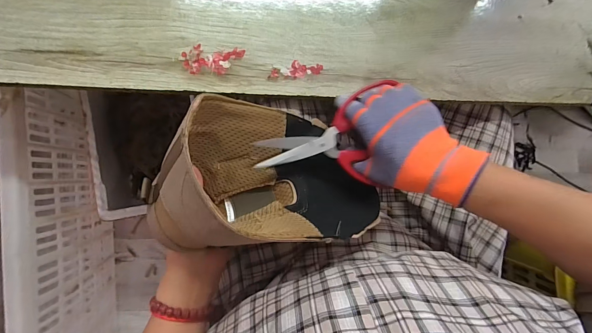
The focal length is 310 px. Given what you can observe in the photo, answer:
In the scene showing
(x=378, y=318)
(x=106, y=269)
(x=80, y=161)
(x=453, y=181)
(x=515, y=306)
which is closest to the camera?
(x=378, y=318)

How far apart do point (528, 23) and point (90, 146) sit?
2.750 feet

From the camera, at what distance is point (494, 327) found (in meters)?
0.213

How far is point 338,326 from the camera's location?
0.201 metres

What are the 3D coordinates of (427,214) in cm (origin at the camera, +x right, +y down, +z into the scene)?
(18.3, 6.7, 42.5)

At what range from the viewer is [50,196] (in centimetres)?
55.9

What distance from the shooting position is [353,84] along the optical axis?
1.247ft

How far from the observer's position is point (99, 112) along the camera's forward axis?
711mm

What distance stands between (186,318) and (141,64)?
0.923 ft

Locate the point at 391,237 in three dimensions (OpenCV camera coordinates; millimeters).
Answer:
(121, 90, 386)

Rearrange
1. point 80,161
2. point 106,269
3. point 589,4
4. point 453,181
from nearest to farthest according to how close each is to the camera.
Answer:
point 453,181, point 589,4, point 80,161, point 106,269

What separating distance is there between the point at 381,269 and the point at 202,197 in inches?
6.05

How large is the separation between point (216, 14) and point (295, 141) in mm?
181

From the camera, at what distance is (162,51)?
35.8 centimetres

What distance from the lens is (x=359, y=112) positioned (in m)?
0.329

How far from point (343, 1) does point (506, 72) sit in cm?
23.5

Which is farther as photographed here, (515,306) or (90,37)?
(90,37)

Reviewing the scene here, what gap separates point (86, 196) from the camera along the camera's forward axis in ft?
2.156

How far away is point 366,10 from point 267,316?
0.365 metres

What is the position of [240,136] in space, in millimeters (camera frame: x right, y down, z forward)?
(-62, -34, 341)

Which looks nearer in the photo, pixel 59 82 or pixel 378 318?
pixel 378 318

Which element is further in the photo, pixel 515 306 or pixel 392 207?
pixel 392 207

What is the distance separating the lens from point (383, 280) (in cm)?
23.8
